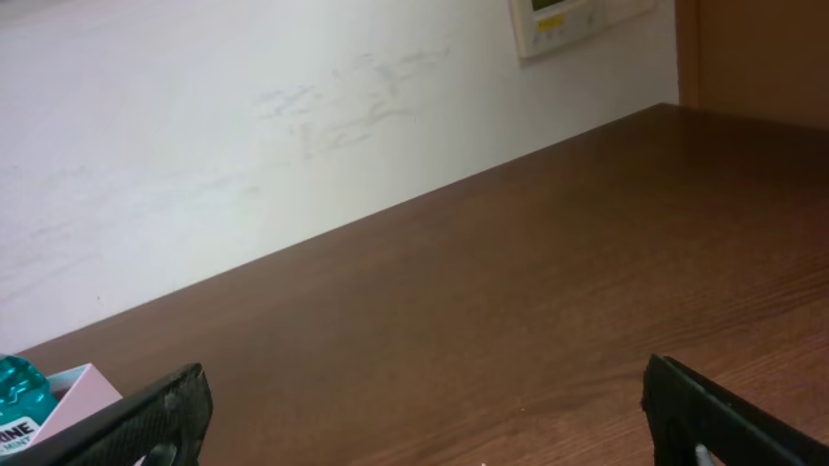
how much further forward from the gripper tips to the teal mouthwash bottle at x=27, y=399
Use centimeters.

That'd be 13.0 centimeters.

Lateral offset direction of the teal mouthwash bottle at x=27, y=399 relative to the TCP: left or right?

Left, I think.

